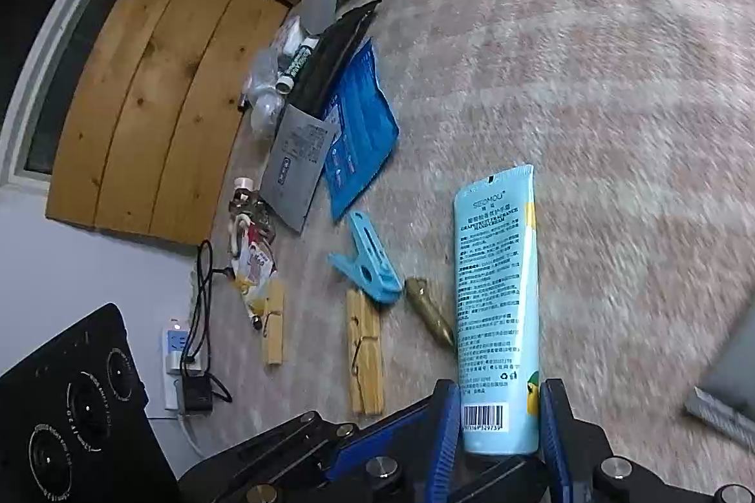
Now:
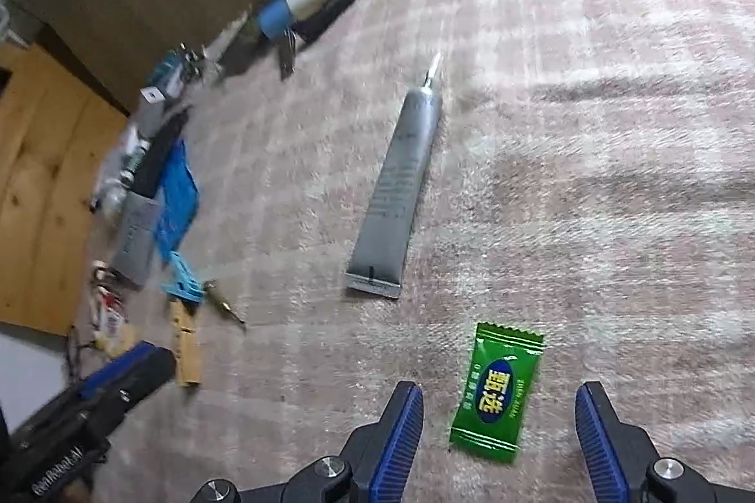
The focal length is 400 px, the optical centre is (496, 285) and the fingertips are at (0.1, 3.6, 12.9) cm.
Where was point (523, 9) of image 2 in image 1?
out of view
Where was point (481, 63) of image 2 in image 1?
out of view
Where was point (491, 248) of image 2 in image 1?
out of view
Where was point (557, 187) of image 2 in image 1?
out of view
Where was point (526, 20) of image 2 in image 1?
out of view
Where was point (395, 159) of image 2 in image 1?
out of view
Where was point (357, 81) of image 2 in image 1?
[707, 30]
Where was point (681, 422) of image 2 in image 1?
out of view
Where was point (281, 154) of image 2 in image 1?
[562, 111]
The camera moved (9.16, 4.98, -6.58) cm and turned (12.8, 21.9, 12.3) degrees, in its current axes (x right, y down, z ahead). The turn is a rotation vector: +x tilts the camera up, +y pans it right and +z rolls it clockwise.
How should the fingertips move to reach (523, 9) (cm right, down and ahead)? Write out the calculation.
In image 1: out of view, so can't triangulate
Estimated depth ≈ 18.6 cm
Right of the camera ≈ 1.5 cm
Down from the camera ≈ -15.6 cm
From the fingertips = (right, down, depth) − fingertips = (1.5, -15.6, 18.6) − (0.1, 3.6, 12.9) = (1.4, -19.2, 5.7) cm
Is that point where the fingertips would close? no
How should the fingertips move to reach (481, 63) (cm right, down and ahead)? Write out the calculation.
In image 1: out of view, so can't triangulate
Estimated depth ≈ 18.3 cm
Right of the camera ≈ -0.8 cm
Down from the camera ≈ -11.5 cm
From the fingertips = (right, down, depth) − fingertips = (-0.8, -11.5, 18.3) − (0.1, 3.6, 12.9) = (-0.9, -15.1, 5.4) cm
Is that point where the fingertips would close? no
